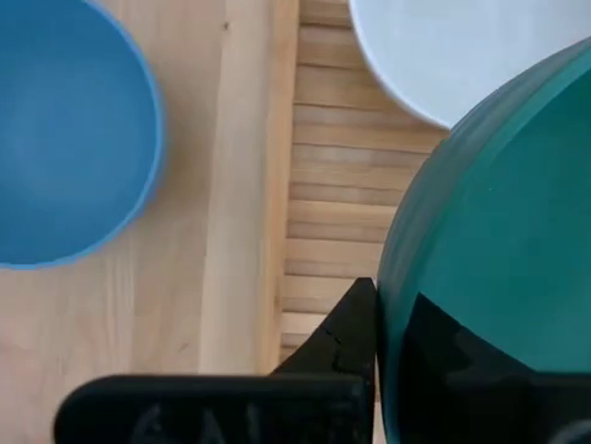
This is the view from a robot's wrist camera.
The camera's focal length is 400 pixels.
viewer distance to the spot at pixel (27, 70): 26.4 cm
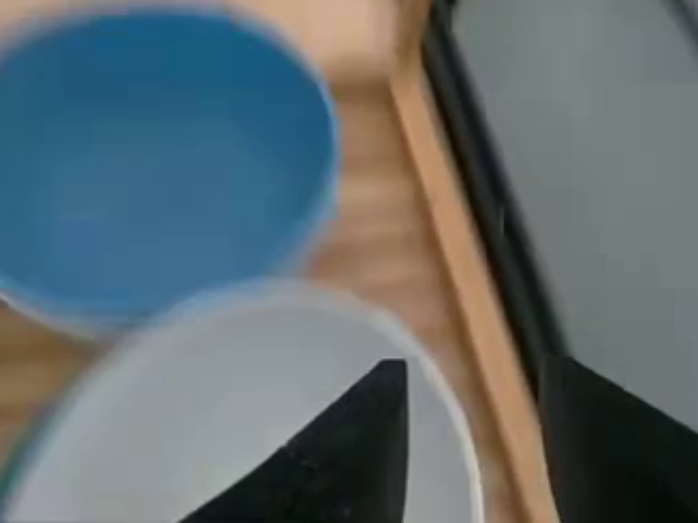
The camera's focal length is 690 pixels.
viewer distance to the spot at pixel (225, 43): 31.1 cm
